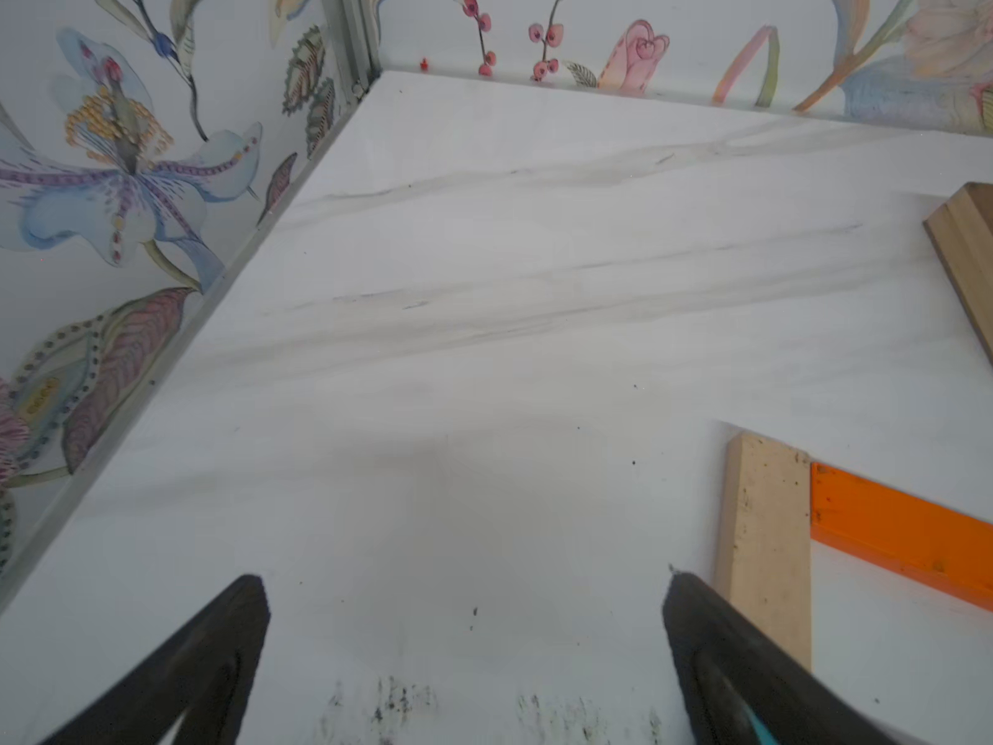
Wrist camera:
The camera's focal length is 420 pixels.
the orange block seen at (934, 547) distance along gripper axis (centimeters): 6
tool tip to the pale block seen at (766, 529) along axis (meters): 0.06
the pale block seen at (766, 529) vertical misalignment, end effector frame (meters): 0.05 down
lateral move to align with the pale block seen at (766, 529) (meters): 0.12 right
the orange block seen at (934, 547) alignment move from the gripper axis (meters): 0.19 right, 0.05 down
